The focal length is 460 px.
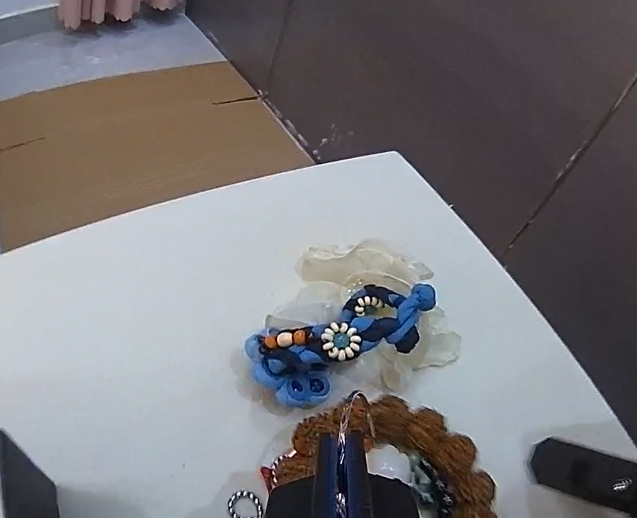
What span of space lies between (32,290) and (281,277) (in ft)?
0.401

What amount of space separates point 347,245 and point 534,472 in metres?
0.150

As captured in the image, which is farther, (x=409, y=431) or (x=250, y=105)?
(x=250, y=105)

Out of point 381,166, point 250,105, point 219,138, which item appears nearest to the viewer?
point 381,166

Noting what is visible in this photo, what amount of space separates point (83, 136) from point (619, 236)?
1046mm

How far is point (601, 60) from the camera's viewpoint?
46.4 cm

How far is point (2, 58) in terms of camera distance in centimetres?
110.6

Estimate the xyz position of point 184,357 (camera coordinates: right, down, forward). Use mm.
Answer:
(-57, 40, 184)

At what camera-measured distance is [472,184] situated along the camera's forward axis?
0.695 m

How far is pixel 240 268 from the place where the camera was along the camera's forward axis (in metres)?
0.222

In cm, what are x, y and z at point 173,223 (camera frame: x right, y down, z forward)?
(-7.5, -2.0, 23.0)

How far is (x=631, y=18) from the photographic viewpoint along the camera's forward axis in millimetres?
410

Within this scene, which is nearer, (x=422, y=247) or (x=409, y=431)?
(x=409, y=431)

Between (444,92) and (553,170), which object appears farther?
(444,92)

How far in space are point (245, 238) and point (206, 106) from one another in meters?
0.972

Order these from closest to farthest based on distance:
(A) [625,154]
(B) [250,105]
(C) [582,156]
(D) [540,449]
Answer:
(D) [540,449]
(A) [625,154]
(C) [582,156]
(B) [250,105]

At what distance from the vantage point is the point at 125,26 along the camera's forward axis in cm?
134.9

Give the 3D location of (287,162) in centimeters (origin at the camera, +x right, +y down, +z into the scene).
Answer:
(-7.0, -21.6, 101.1)

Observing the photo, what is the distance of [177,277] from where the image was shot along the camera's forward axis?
0.210 meters

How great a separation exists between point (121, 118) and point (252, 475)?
1041 millimetres

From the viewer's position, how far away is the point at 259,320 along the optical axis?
0.675ft

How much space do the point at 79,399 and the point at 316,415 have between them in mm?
99

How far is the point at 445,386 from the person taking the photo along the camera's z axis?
0.674 feet
